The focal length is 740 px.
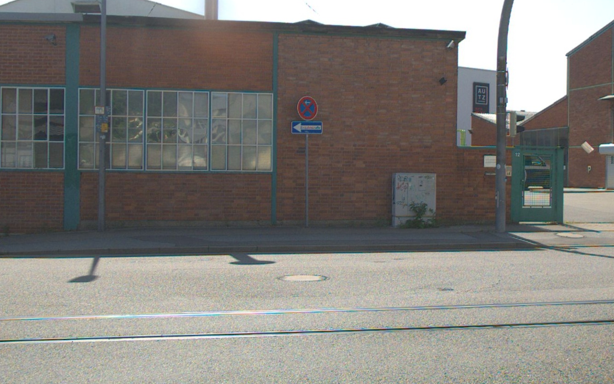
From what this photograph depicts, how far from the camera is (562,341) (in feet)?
21.7

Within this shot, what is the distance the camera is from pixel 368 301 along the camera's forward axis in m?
8.77

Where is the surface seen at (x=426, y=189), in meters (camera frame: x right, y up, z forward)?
(3.19, 0.06, 19.70)

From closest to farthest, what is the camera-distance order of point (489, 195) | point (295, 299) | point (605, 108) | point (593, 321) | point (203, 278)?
point (593, 321)
point (295, 299)
point (203, 278)
point (489, 195)
point (605, 108)

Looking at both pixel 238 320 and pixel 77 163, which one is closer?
pixel 238 320

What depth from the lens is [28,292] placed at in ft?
32.6

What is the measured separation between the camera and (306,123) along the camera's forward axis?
19181mm

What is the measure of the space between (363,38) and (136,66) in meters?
5.95

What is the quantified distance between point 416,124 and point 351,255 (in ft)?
20.5

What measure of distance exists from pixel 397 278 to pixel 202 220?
30.5 feet

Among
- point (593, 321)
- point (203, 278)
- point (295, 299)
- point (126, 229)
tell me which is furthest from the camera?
point (126, 229)

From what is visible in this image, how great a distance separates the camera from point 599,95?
127 feet

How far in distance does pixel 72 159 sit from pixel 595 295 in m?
13.8

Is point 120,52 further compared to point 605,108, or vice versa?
point 605,108

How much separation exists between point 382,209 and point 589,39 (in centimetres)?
2492

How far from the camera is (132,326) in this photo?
24.0 ft

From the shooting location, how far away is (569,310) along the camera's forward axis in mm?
8024

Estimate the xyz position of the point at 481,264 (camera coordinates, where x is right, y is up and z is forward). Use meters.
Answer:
(3.02, -1.19, 12.78)

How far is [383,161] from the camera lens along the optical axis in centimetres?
1995

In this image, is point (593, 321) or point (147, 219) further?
point (147, 219)

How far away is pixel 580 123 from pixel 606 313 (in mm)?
35104

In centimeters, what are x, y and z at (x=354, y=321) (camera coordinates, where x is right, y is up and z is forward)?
(48, -124, 748)

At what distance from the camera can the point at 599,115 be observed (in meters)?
38.7
